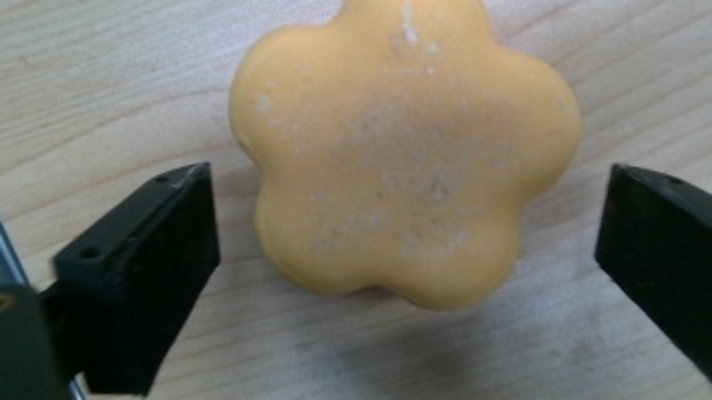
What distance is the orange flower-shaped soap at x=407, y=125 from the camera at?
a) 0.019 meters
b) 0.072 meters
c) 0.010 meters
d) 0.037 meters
b)
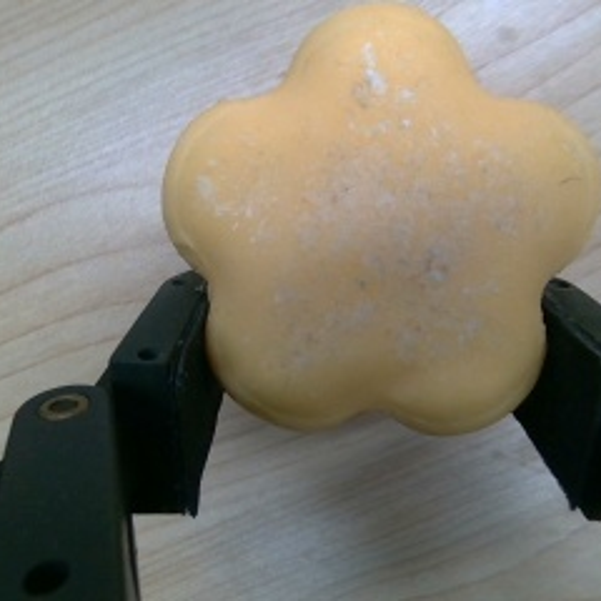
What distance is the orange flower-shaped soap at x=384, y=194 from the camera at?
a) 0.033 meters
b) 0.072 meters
b)
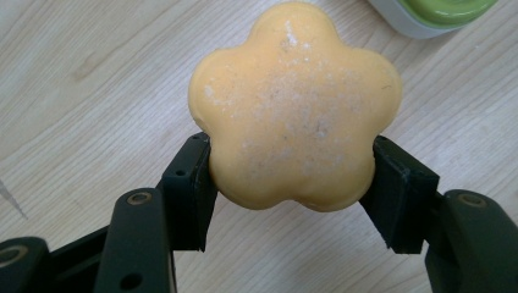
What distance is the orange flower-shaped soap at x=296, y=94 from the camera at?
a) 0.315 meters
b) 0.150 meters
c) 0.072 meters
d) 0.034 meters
c)
